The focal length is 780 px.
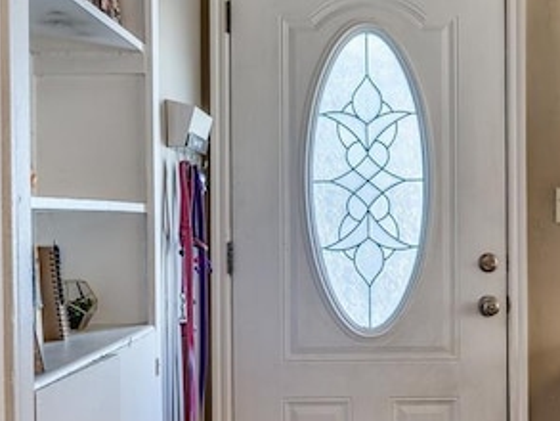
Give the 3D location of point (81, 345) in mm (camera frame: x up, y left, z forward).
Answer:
(-257, 375, 1520)

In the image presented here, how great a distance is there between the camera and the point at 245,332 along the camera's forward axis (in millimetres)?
2598

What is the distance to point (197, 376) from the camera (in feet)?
7.71

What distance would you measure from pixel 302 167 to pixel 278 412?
0.82 metres

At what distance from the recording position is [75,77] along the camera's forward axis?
6.10 ft

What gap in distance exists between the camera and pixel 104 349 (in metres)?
1.49

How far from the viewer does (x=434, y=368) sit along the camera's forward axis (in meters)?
2.54

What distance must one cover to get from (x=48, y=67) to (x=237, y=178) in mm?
890

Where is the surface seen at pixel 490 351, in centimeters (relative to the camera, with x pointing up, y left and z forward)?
(-47, -70, 253)

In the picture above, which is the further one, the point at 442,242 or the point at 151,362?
the point at 442,242

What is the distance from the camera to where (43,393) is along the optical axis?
118 cm

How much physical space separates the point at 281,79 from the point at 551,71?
89cm

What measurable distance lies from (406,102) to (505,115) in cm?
33

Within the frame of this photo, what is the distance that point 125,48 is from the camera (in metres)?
1.82

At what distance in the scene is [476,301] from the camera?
2537 millimetres

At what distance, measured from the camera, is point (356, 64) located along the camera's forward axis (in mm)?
2604

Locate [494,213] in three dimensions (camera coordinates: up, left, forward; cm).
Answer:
(-1, -71, 254)

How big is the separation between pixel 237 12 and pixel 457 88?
77 centimetres

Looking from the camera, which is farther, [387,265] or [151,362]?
[387,265]

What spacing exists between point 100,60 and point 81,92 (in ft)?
0.29
